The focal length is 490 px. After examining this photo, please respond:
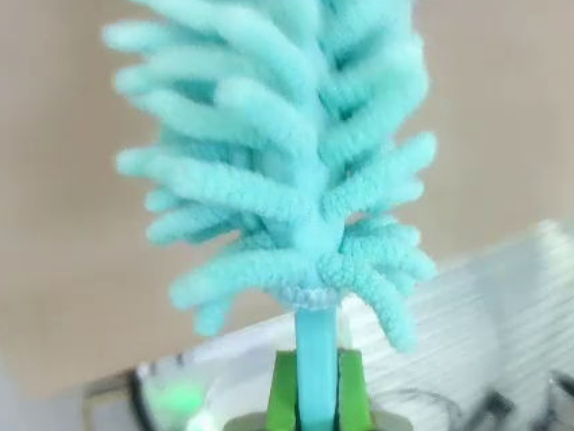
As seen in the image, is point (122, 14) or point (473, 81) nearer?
point (122, 14)

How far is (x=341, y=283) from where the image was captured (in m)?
0.109

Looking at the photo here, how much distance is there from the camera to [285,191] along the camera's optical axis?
0.101 m

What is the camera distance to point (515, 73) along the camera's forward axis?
16.38 inches

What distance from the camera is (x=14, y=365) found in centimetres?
29.6

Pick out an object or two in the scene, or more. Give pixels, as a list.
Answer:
- teal duster [285,129]

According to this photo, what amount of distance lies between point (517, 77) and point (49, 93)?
0.395 m

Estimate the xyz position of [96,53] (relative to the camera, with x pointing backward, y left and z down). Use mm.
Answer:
(-283, 120, -104)

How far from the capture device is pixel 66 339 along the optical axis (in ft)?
1.006

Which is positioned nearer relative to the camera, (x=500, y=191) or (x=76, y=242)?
(x=76, y=242)

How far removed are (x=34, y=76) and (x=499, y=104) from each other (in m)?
0.380

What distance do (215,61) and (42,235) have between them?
241 mm

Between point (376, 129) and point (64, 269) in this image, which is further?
point (64, 269)

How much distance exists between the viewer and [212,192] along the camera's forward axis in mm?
97

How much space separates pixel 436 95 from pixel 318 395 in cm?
32.7

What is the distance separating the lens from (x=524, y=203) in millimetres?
455

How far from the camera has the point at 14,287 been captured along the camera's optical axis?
0.287 m

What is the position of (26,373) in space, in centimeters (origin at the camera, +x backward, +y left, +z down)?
(-29.9, 18.7, 10.6)
